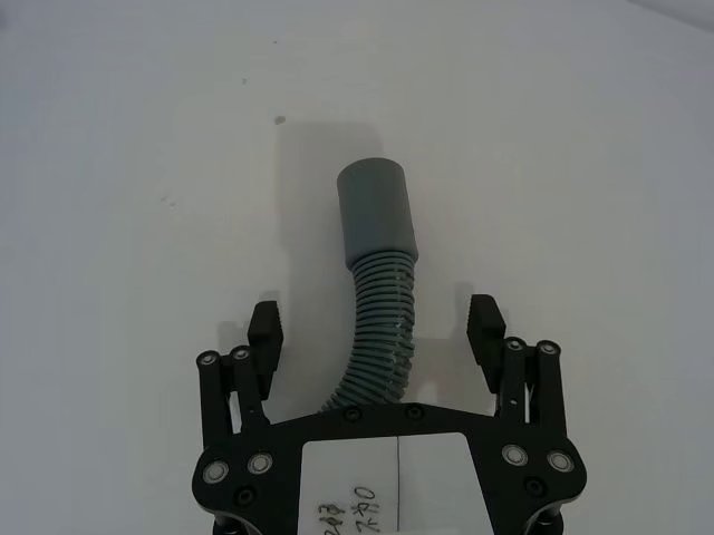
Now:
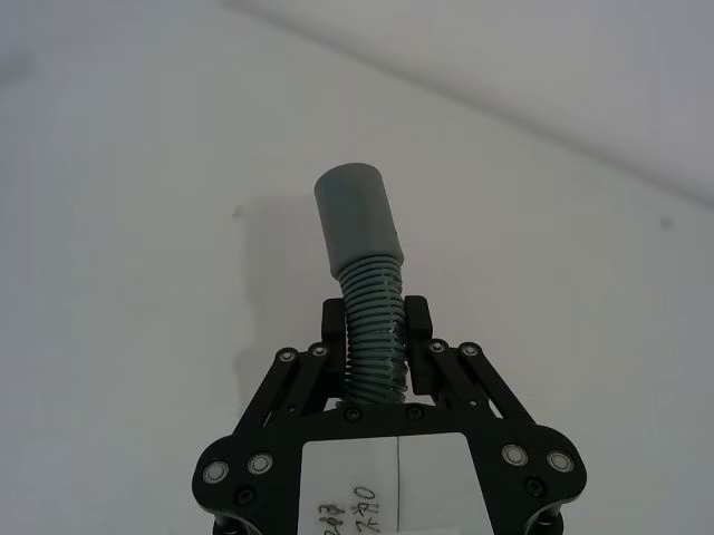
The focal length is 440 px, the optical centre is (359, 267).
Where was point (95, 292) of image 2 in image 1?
[116, 205]
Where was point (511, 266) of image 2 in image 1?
[623, 157]
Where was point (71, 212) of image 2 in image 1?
[80, 112]
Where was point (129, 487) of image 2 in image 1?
[173, 426]
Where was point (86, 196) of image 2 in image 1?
[95, 92]
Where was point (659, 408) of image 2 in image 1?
out of view
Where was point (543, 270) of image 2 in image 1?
[666, 160]
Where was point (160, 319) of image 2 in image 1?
[192, 234]
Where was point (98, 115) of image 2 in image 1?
out of view
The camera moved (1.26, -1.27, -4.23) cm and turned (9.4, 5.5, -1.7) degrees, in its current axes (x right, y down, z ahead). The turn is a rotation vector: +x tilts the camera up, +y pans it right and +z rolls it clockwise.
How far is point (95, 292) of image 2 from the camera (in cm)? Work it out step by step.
Match in image 1: (116, 205)
Lens distortion: small
Corrected for the turn = (116, 205) rotated by (-9.4, -5.5, 1.7) degrees = (62, 268)
Shift in x = 62 − 95 = -33 px
Pixels from centre = 62 − 359 = -297 px
Depth = (focal length × move right − pixels from centre × move ahead) ÷ shift = (440 × 1.26 − (-297) × (-4.23)) ÷ (-33) = (554.4 − 1256.31) ÷ (-33) = -701.91 ÷ (-33) = 21.3 cm
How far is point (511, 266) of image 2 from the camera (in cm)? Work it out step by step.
Match in image 1: (623, 157)
Lens distortion: small
Corrected for the turn = (623, 157) rotated by (-9.4, -5.5, 1.7) degrees = (565, 242)
Shift in x = 565 − 511 = 54 px
Pixels from centre = 565 − 359 = 206 px
Depth = (focal length × move right − pixels from centre × move ahead) ÷ shift = (440 × 1.26 − 206 × (-4.23)) ÷ 54 = (554.4 − (-871.38)) ÷ 54 = 1425.78 ÷ 54 = 26.4 cm
